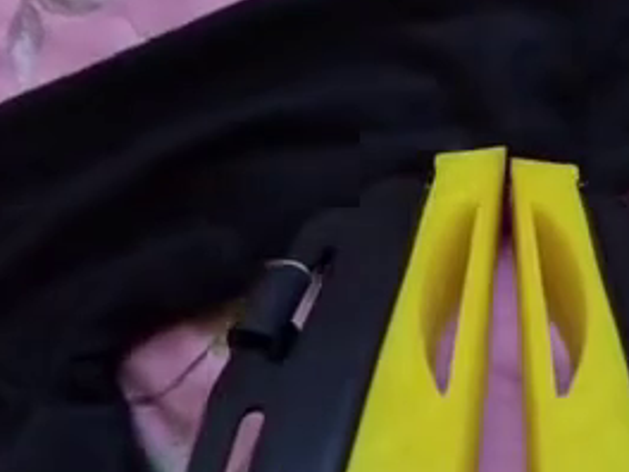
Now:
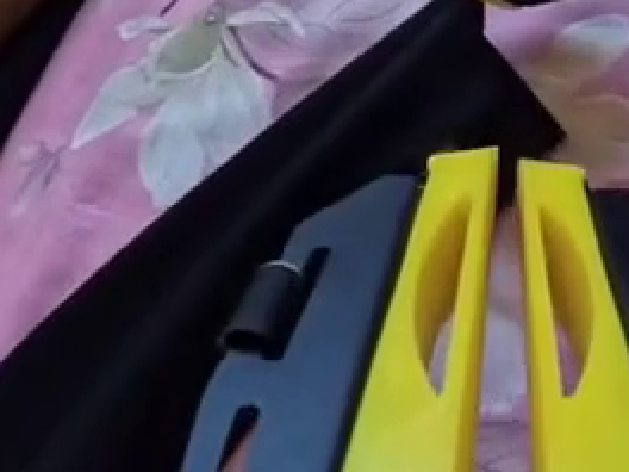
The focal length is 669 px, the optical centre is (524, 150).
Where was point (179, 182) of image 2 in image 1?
out of view
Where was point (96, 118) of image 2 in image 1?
out of view
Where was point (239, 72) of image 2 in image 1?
out of view
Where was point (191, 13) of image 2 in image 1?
out of view
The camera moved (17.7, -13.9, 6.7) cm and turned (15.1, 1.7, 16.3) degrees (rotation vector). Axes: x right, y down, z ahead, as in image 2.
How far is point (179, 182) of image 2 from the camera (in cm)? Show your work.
Match in image 1: out of view, so can't triangulate
Depth by eye ~ 24.8 cm
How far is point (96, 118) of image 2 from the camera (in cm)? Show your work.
Match in image 1: out of view, so can't triangulate
Depth by eye ~ 26.8 cm
